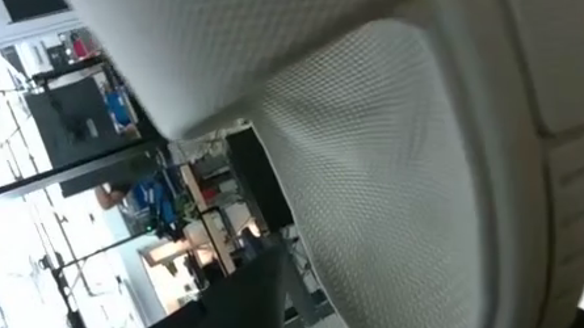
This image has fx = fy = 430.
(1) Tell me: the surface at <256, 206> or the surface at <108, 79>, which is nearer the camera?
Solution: Weighing the surface at <256, 206> against the surface at <108, 79> for camera distance, the nearer is the surface at <256, 206>.
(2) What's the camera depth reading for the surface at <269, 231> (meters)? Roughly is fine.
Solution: The picture puts the surface at <269, 231> at a depth of 2.5 m.
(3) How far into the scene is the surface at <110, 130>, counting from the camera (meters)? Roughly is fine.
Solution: From the lens, the surface at <110, 130> is about 2.9 m away.
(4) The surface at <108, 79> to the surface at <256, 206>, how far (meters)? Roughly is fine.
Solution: From the surface at <108, 79> to the surface at <256, 206> it is 1.4 m.
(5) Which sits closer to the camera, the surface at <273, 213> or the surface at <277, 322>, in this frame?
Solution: The nearer to the camera, of the surface at <273, 213> and the surface at <277, 322>, is the surface at <277, 322>.
